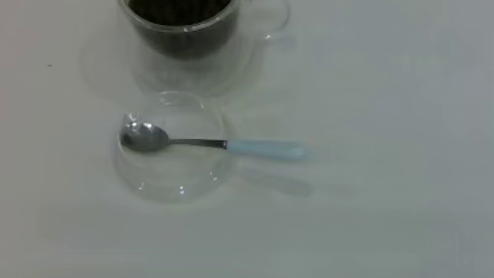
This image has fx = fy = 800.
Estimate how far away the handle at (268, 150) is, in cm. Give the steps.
Actual size ≈ 5.6 cm
Endpoints: (226, 148), (304, 152)
Apparent size = √((304 - 226)² + (152 - 148)²) = 78 px
Depth = focal length · actual size / apparent size = 800 · 5.6 / 78 = 57.4 cm
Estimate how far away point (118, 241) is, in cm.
53.5
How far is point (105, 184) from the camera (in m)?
0.558
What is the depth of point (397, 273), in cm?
51.9
